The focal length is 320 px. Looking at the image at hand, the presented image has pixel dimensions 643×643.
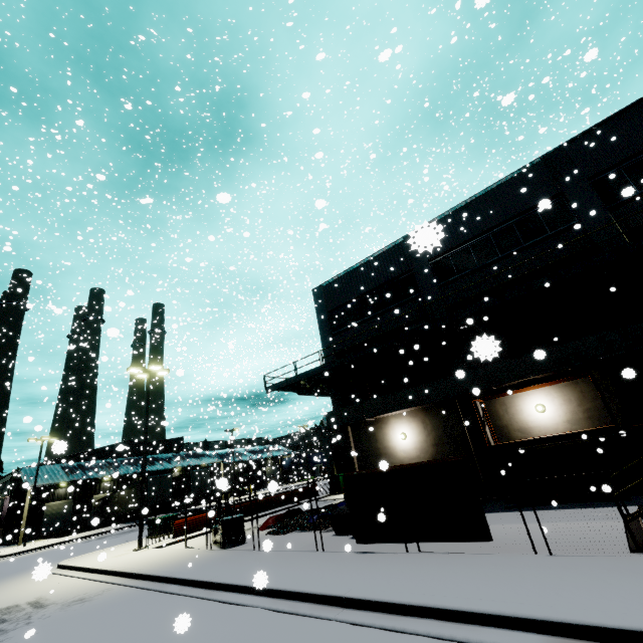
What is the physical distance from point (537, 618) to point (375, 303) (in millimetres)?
17683

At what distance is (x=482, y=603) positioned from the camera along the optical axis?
532 cm

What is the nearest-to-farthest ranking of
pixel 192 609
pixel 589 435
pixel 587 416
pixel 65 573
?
pixel 192 609 → pixel 589 435 → pixel 587 416 → pixel 65 573

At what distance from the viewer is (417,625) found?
5.45 meters

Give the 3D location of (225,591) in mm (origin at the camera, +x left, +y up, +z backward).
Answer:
(2642, -7427, -8852)

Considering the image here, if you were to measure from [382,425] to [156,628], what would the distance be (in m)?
14.0

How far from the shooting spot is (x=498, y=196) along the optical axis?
17.6m

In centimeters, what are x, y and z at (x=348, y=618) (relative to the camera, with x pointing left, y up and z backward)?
(-51, -567, -614)

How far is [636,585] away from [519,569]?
1868 millimetres

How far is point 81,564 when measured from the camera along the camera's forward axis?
15734 mm

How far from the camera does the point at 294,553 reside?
1075 centimetres

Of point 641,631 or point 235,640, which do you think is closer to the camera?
point 641,631

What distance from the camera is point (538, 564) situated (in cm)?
652

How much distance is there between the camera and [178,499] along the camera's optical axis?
39.0 meters

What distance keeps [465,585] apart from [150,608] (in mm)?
8439

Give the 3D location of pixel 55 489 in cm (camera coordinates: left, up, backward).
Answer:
(3340, -2115, -4041)

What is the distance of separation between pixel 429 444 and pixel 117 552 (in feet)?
59.3

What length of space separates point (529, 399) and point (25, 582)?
1003 inches

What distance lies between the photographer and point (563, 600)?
505cm

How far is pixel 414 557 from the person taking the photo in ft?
27.1

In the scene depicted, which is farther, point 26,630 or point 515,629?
point 26,630

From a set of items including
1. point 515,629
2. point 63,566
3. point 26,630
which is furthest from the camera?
point 63,566

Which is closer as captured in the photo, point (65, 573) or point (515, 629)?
point (515, 629)
